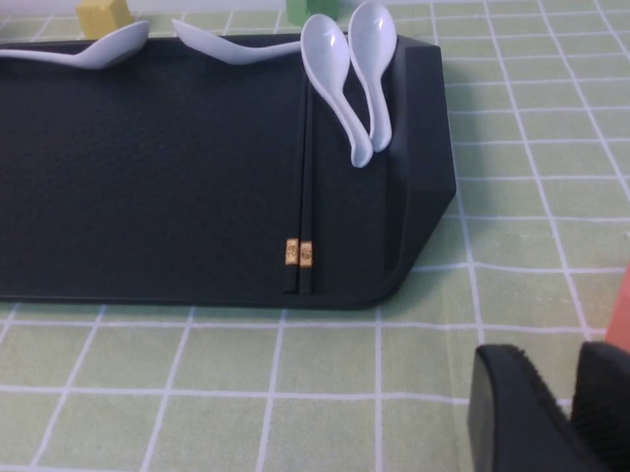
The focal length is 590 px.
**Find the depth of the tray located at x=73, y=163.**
39.8 cm

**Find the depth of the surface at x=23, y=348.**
29.2 cm

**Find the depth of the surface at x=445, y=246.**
32.1 cm

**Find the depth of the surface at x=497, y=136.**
38.8 cm

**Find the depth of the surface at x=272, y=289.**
30.3 cm

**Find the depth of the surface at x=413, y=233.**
29.8 cm

